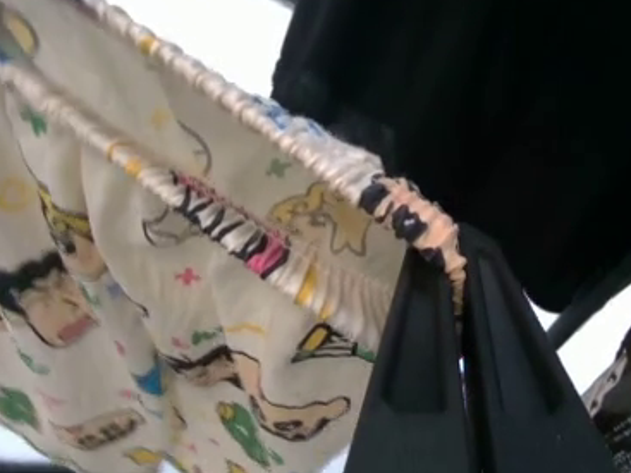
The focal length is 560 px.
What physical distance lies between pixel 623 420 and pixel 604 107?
0.627 meters

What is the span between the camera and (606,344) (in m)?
0.981

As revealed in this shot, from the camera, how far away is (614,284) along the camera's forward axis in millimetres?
477

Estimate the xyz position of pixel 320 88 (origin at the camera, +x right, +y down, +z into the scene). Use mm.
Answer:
(4, -84, 323)

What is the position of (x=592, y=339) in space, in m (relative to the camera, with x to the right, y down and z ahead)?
(0.525, 0.195, 0.983)

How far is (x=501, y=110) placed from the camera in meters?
0.346

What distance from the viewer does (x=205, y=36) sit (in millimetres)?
1301

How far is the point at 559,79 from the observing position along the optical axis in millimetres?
325

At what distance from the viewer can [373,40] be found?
1.001 feet

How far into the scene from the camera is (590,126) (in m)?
0.351

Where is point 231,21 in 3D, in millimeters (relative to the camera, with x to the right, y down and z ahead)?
(-187, -495, 1337)

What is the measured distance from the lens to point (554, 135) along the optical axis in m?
0.359

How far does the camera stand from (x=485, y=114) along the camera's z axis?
349 millimetres

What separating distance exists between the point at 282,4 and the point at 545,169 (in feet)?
3.772
